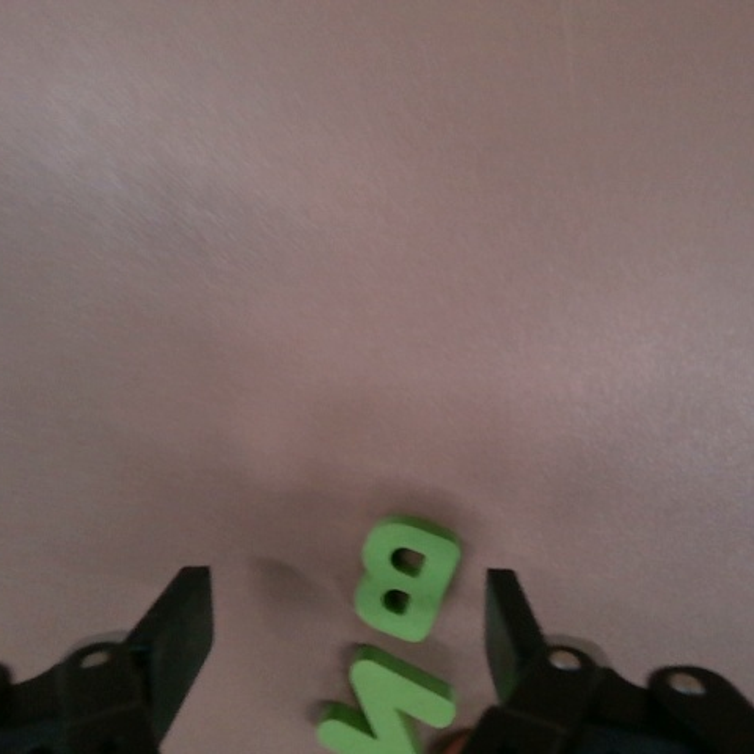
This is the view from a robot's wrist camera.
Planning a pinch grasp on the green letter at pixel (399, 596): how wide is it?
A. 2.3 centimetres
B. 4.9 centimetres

A.

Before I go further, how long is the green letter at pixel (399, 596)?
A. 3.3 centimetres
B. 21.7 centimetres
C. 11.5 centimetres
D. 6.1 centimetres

A.

